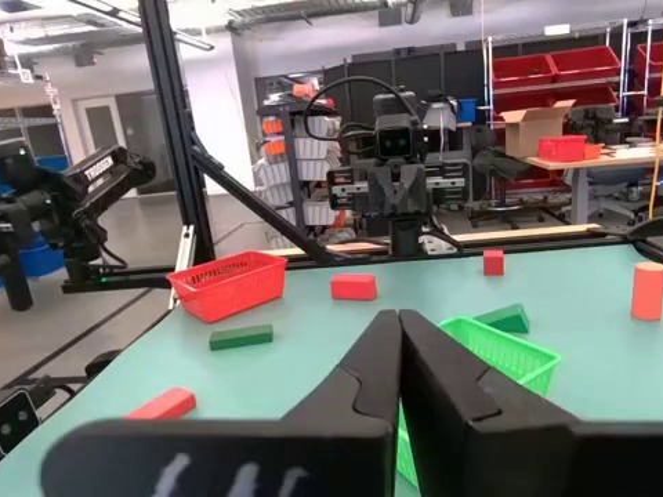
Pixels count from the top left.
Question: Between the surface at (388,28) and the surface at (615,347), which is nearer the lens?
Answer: the surface at (615,347)

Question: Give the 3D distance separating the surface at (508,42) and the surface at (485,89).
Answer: 0.43 m

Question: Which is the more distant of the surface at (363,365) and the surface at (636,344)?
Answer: the surface at (636,344)

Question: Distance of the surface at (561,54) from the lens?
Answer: 3.52 m

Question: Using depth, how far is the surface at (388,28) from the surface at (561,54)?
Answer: 1.66 m

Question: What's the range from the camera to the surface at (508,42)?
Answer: 3.74 m

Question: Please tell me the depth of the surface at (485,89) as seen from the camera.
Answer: 3.83 m

